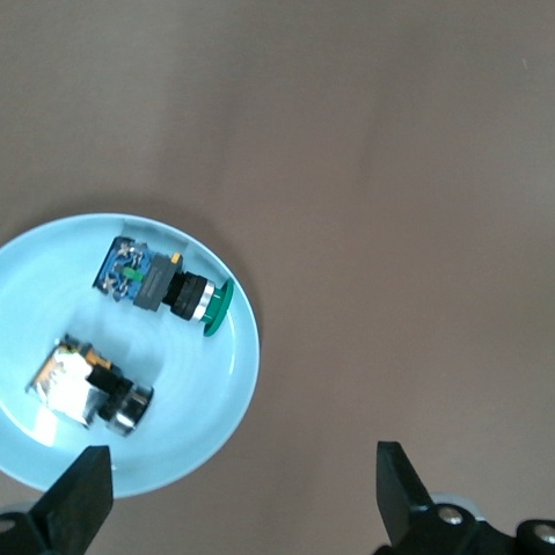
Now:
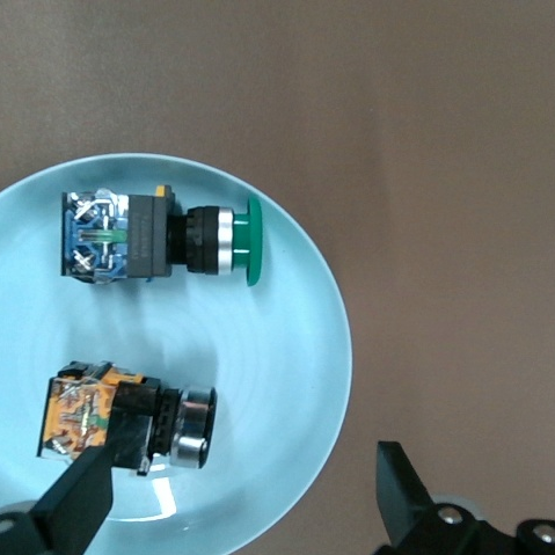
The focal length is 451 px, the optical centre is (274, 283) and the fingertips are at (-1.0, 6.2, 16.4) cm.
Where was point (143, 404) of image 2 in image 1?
[106, 384]
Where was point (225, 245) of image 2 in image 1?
[202, 306]
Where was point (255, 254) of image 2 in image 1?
[218, 320]
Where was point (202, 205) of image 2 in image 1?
[196, 274]
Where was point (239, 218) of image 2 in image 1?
[217, 293]
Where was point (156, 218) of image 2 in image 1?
[167, 275]
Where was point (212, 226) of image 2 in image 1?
[199, 292]
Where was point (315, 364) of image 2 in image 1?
[223, 395]
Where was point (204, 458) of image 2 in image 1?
[130, 432]
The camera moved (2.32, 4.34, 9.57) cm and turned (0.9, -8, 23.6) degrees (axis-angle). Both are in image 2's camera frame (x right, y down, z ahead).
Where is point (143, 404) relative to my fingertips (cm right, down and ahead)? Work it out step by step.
Match in image 1: (106, 384)
Lens distortion: small
Corrected for the turn = (106, 384) rotated by (-0.9, 8, -23.6) degrees = (226, 432)
Parallax in x = 226 - 143 = 83 px
Pixels from centre = 226 - 274 = -48 px
Depth = (focal length × move right - pixels from centre × move ahead) / parallax = (451 × 2.32 - (-48) × 9.57) / 83 = (1046.32 - (-459.36)) / 83 = 1505.68 / 83 = 18.1 cm
Right of the camera = (x - centre x) × depth / focal length = (143 - 274) × 18.1 / 451 = -5.3 cm
Down from the camera = (y - centre y) × depth / focal length = (404 - 283) × 18.1 / 451 = 4.9 cm
Offset = (right, down, depth) - fingertips = (-5.3, 4.9, 18.1) - (-1.0, 6.2, 16.4) = (-4.3, -1.3, 1.7) cm
Would closing now pinch that exact spot? no
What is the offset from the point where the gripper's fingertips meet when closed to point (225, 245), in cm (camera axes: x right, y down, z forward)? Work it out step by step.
Match in image 1: (202, 306)
Lens distortion: small
Corrected for the turn = (202, 306) rotated by (-0.9, 8, -23.6) degrees = (280, 327)
Parallax in y = 327 - 245 = 82 px
Pixels from centre = 327 - 283 = 44 px
Depth = (focal length × move down - pixels from centre × move ahead) / parallax = (451 × 4.34 - 44 × 9.57) / 82 = (1957.34 - 421.08) / 82 = 1536.26 / 82 = 18.7 cm
Right of the camera = (x - centre x) × depth / focal length = (225 - 274) × 18.7 / 451 = -2.0 cm
Down from the camera = (y - centre y) × depth / focal length = (245 - 283) × 18.7 / 451 = -1.6 cm
Offset = (right, down, depth) - fingertips = (-2.0, -1.6, 18.7) - (-1.0, 6.2, 16.4) = (-1.0, -7.8, 2.3) cm
Would closing now pinch that exact spot? no
